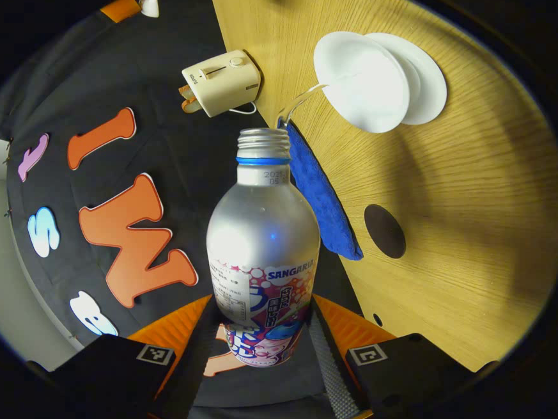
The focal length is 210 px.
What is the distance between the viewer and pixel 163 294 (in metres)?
0.452

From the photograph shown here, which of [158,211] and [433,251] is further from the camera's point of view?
[158,211]

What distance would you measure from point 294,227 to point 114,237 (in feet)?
1.957

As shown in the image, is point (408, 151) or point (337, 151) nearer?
point (408, 151)

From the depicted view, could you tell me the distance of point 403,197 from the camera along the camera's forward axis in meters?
0.197

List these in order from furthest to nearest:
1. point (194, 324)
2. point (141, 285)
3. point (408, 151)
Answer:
point (141, 285)
point (408, 151)
point (194, 324)

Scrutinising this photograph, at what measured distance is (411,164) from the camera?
0.531 ft

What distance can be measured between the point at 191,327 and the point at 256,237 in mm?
70

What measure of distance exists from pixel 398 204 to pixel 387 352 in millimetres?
197

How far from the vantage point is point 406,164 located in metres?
0.169

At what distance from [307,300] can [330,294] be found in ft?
1.560

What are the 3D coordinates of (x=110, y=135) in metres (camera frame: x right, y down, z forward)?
(-0.546, -0.289, 0.464)

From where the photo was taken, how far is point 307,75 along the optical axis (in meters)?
0.220

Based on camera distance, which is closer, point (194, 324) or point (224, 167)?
point (194, 324)

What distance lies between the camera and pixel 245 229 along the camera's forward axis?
87mm

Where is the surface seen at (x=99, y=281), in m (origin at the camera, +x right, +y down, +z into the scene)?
(-0.570, 0.258, 0.425)

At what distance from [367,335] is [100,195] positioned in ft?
2.328

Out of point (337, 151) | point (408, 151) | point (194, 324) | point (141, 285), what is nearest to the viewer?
point (194, 324)

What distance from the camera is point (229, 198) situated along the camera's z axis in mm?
97

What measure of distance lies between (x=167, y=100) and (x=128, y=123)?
0.507ft

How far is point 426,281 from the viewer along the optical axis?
0.654ft

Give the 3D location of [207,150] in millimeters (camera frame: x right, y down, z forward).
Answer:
(-197, -189, 525)

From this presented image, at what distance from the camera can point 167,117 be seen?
20.46 inches
